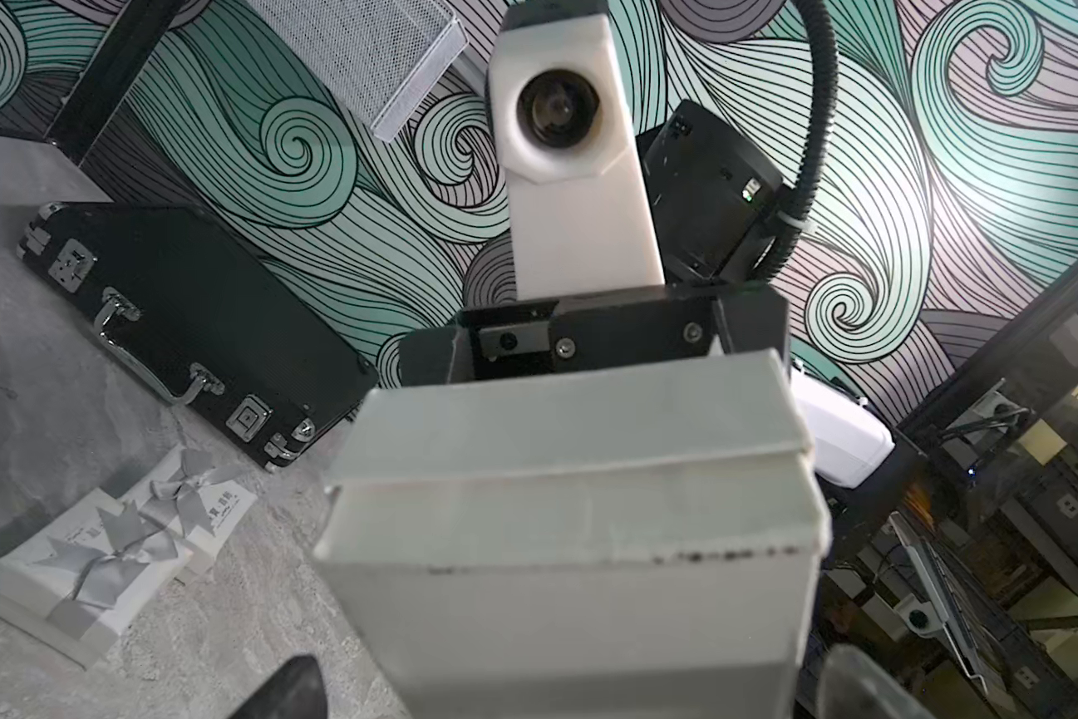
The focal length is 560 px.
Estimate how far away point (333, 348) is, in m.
0.66
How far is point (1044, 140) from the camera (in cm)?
65.1
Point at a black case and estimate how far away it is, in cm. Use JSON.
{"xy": [186, 309], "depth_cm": 51.5}
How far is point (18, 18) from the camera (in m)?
0.58
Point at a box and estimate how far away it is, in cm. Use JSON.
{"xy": [36, 586], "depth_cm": 30.6}
